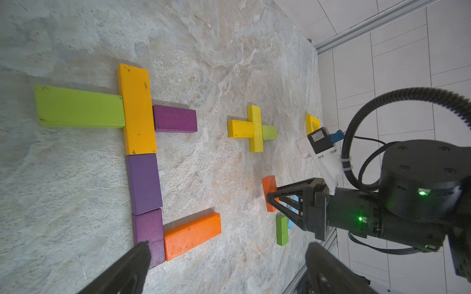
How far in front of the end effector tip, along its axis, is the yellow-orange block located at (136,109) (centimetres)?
11.4 centimetres
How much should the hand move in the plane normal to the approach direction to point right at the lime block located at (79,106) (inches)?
5.1 inches left; 2.3 inches up
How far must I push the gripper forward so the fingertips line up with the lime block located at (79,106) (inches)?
3.3 inches
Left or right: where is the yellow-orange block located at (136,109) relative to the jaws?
left
